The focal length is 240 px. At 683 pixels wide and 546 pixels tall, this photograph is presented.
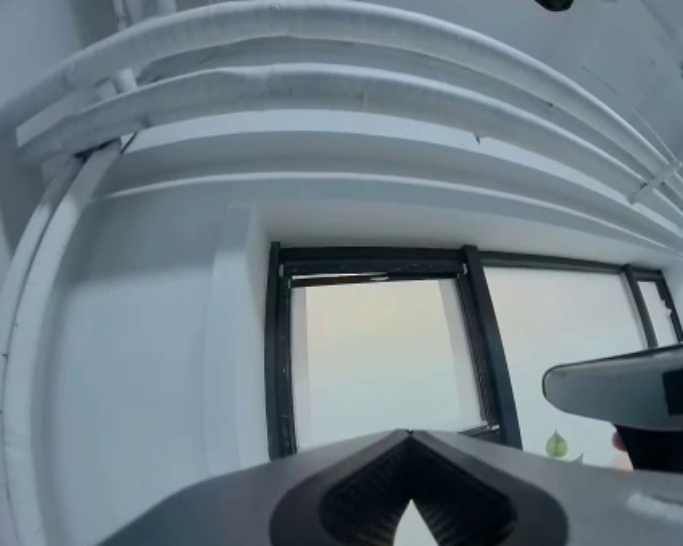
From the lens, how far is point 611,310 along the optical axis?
3.122ft

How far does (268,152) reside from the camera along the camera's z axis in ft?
2.903

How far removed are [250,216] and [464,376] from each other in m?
0.967

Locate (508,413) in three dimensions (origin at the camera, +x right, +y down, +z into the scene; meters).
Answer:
(0.612, 0.529, 0.676)

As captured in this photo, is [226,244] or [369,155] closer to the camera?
[226,244]

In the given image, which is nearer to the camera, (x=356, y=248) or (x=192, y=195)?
(x=192, y=195)

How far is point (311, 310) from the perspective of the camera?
37.15 inches

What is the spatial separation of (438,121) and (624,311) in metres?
1.779

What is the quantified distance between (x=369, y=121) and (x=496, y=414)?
118.1 centimetres

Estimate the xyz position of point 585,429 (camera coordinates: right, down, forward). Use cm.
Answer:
(114.1, 74.0, 63.6)

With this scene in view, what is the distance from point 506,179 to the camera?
918 millimetres

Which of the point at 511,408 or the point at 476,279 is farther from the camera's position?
the point at 476,279

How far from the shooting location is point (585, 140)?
65.3 cm

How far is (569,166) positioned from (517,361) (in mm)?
909

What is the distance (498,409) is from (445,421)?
0.716 ft

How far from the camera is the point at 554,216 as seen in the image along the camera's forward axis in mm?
858

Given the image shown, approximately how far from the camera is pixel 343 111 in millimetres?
752

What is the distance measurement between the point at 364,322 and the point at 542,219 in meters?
0.900

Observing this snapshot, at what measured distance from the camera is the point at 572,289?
3.301ft

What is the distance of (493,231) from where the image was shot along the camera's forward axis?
0.912 meters

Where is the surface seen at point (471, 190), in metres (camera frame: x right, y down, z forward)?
(0.508, -0.353, 0.887)
